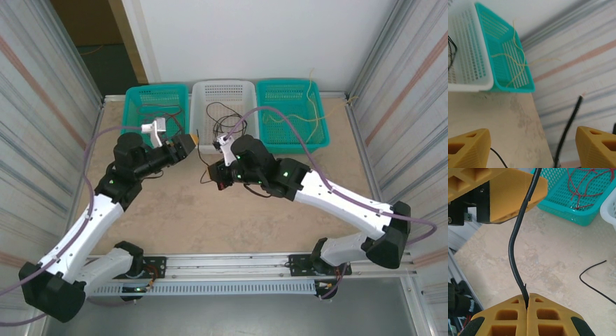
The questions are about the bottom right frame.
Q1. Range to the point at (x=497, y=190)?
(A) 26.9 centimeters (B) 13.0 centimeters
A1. (B)

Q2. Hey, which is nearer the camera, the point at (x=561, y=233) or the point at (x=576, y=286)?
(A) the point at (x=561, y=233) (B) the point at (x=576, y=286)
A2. (B)

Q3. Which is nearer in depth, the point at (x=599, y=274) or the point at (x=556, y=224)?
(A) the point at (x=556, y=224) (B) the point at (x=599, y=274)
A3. (B)

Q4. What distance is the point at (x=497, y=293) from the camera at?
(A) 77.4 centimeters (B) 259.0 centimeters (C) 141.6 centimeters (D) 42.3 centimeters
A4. (D)

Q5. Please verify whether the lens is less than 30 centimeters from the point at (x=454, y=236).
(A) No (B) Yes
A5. (A)

